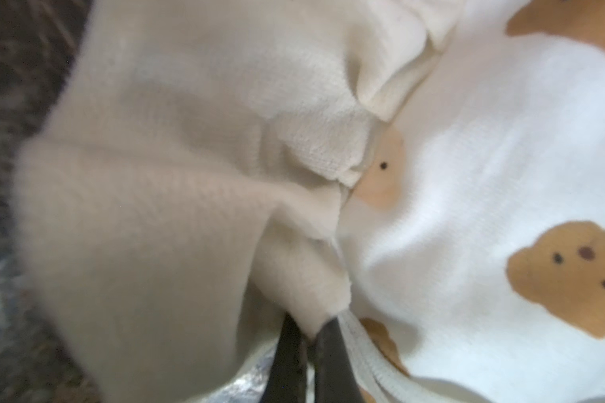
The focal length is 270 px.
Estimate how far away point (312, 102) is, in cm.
8.3
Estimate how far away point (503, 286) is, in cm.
7.8
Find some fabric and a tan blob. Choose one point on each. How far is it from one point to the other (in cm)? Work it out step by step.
Fabric: at (262, 41), depth ≈ 7.5 cm
Tan blob: at (579, 273), depth ≈ 7.1 cm
Difference across the image ≈ 10.5 cm
Depth difference = 7.5 - 7.1 = 0.4 cm
Straight-line distance = √(difference across the image² + depth difference²) = √(10.5² + 0.4²) = 10.5 cm
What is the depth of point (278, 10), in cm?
7.5
